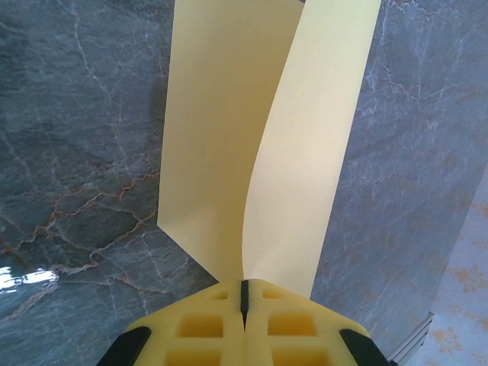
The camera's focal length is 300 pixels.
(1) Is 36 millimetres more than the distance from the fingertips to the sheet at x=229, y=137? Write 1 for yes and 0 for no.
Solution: 0
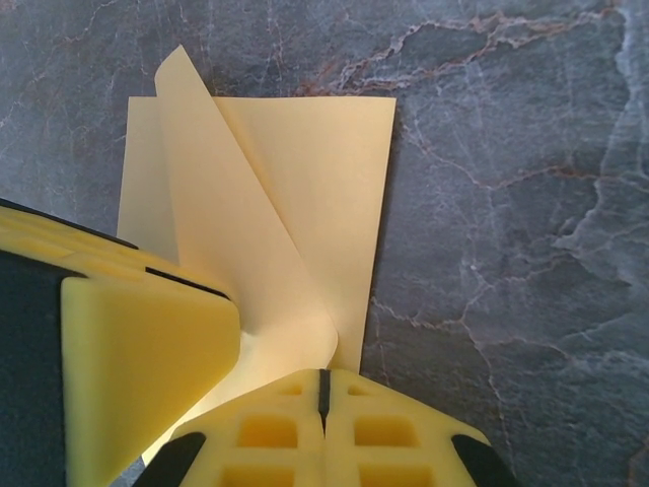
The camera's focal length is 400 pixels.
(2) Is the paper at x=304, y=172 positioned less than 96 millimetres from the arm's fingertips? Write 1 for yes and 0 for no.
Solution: 1
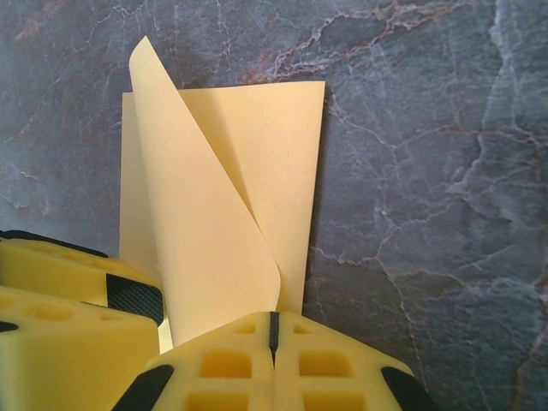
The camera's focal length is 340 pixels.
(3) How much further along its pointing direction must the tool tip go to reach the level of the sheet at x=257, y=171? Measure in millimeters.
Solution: 23 millimetres
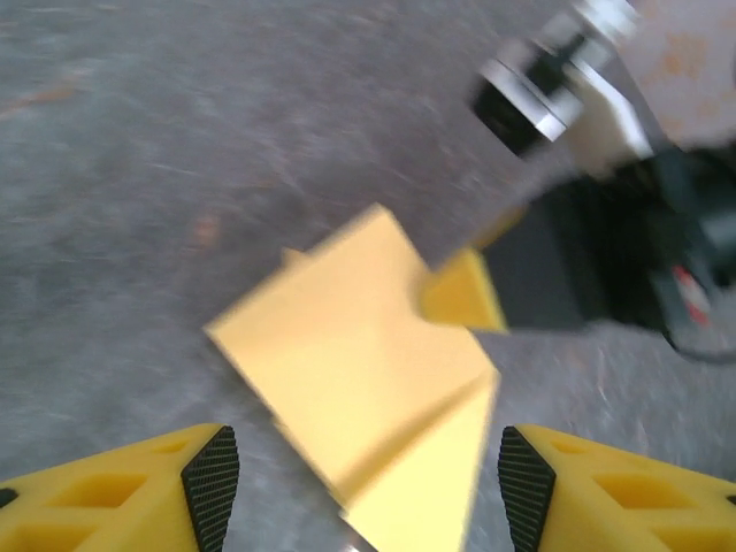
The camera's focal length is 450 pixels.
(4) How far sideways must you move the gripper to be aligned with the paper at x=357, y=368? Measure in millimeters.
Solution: Left: 5 millimetres
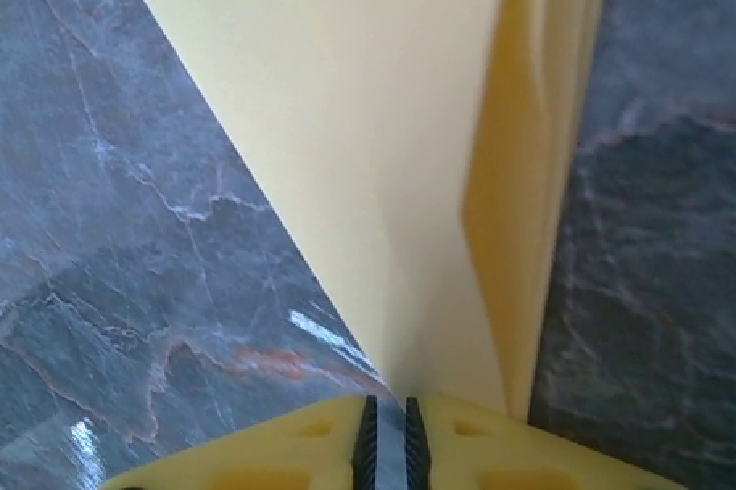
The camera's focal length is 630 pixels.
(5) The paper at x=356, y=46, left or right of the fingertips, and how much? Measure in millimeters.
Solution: Left: 5 millimetres
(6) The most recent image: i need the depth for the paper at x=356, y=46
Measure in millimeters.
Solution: 77 millimetres
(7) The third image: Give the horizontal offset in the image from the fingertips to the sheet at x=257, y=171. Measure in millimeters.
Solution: Left: 6 millimetres
